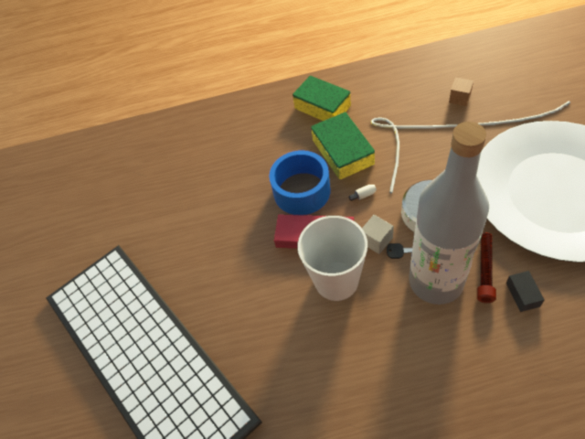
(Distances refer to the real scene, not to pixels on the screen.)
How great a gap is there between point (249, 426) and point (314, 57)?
5.549 ft

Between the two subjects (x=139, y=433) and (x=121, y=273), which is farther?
(x=121, y=273)

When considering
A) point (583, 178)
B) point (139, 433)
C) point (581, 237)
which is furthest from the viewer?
point (583, 178)

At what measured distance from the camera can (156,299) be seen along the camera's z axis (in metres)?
0.769

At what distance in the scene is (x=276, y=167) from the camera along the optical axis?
833 millimetres

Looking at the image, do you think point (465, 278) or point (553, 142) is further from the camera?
point (553, 142)

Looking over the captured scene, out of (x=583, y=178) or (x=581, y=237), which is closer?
(x=581, y=237)

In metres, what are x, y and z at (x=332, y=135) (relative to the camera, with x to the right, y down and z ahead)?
(0.065, -0.137, 0.873)

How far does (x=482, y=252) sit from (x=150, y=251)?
0.495 m

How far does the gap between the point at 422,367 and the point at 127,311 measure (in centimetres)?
41.4

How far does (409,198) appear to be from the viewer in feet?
2.583

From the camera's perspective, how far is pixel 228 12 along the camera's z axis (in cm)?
231.5

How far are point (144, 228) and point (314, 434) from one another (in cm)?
41.9

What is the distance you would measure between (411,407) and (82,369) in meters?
0.446

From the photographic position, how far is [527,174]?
822 mm

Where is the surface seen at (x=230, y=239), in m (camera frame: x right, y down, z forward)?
(-0.096, 0.031, 0.828)

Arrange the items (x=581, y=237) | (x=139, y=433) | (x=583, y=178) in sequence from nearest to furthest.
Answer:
(x=139, y=433)
(x=581, y=237)
(x=583, y=178)

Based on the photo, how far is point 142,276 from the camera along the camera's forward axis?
0.794 metres

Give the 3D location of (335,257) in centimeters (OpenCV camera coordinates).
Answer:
(6.3, 5.5, 76.9)

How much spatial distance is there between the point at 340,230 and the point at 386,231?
8.0 centimetres

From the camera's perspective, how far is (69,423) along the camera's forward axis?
0.699 metres

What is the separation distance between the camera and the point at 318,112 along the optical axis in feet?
3.041

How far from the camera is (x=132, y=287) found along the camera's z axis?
784 mm
